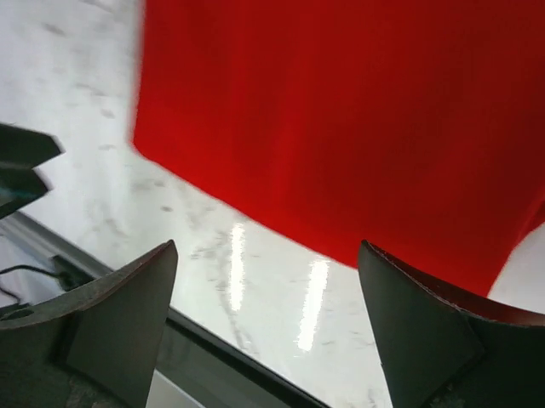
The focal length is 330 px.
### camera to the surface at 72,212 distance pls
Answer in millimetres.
448

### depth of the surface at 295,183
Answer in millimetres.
226

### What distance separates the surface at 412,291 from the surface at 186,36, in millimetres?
213

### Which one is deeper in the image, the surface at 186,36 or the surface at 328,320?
surface at 328,320

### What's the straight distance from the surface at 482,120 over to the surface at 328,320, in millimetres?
183

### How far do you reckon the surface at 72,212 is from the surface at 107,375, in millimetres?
428

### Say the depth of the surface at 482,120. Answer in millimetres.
157

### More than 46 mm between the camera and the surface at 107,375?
yes

